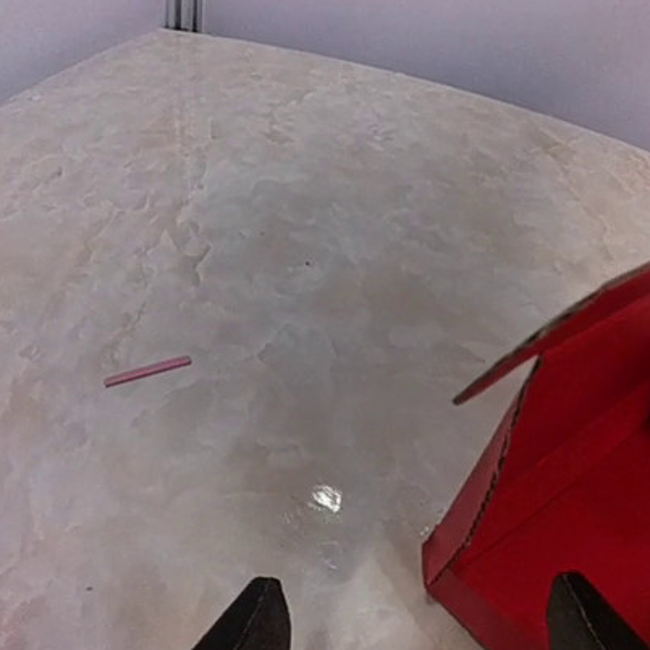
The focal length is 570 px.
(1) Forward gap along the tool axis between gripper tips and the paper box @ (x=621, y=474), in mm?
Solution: Around 90 millimeters to go.
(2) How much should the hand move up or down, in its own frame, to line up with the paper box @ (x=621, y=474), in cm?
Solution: The TCP, moving up or down in the gripper frame to center on the paper box @ (x=621, y=474), needs to go 5 centimeters down.
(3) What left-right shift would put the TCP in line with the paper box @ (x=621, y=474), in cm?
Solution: My estimate is 8 centimeters to the right.
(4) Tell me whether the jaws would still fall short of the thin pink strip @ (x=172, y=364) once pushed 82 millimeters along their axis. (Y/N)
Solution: Y
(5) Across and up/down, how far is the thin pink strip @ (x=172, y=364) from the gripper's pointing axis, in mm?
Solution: Move 92 millimeters to the left and 21 millimeters down.
